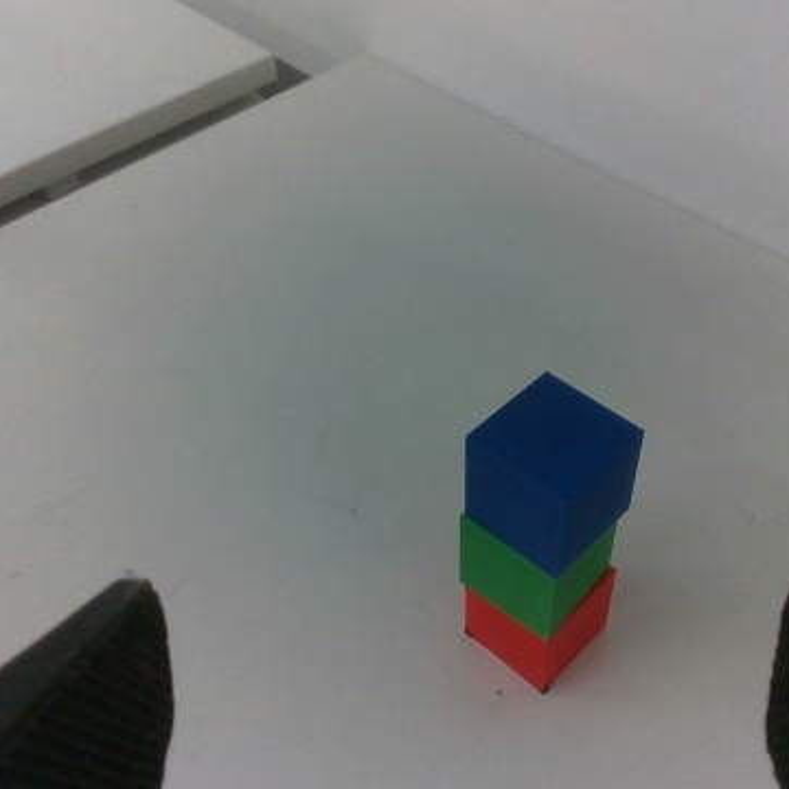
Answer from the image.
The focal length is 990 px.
Operator: What is the fingertip distance to the blue cube at (553, 450)?
Robot: 255 mm.
Operator: What is the fingertip distance to the green cube at (538, 599)?
Robot: 303 mm.
